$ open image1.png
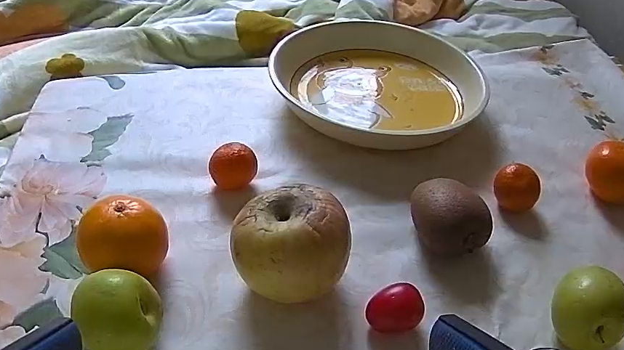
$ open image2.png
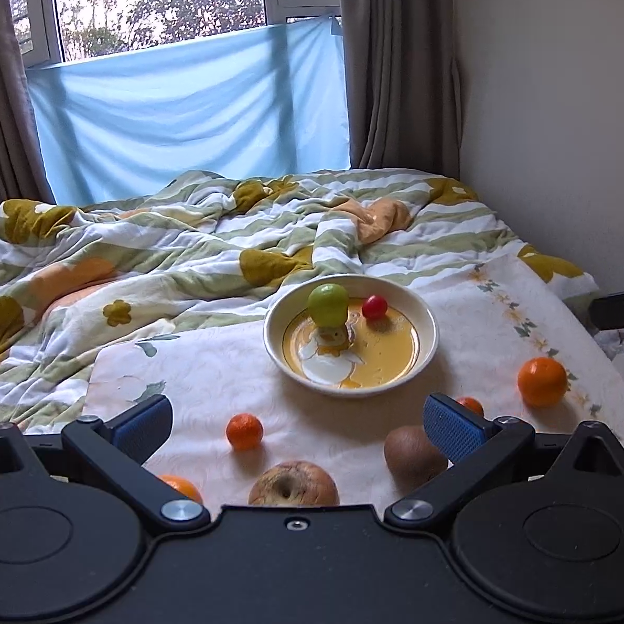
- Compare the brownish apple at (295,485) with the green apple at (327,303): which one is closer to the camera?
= brownish apple
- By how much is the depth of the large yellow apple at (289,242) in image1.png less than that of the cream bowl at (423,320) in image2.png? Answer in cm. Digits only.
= 15.6
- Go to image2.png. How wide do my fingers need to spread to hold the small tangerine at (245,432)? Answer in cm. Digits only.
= 3.6
